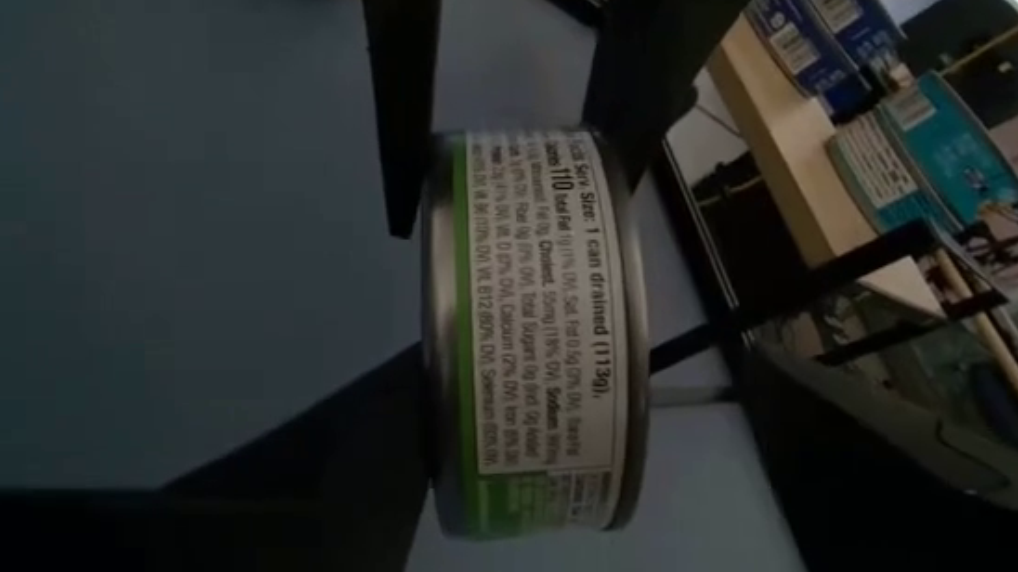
Input: Determine whether the green-labelled can seen at (537, 350) is narrower than 0.9 inches.
Output: no
Input: Which is farther away in this picture, the green-labelled can seen at (537, 350) or the teal-labelled tin seen at (950, 149)?
Output: the teal-labelled tin
Input: Determine the length of the teal-labelled tin seen at (950, 149). [inches] No need to be exact.
Output: 3 inches
Input: Whats the length of the green-labelled can seen at (537, 350)
[inches] No need to be exact.
Output: 3 inches
